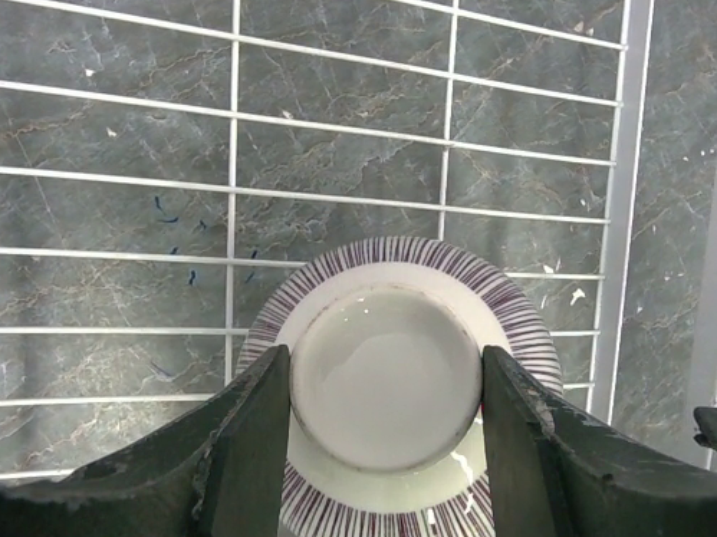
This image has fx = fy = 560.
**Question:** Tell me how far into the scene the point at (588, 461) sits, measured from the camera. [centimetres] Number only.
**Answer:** 7.2

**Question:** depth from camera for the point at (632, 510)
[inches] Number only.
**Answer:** 2.0

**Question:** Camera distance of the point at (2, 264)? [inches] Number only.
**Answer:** 9.1

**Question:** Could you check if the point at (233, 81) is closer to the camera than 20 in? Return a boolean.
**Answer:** True

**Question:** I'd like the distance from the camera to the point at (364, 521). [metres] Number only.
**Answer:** 0.149

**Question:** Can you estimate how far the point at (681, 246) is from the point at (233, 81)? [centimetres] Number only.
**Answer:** 26.9

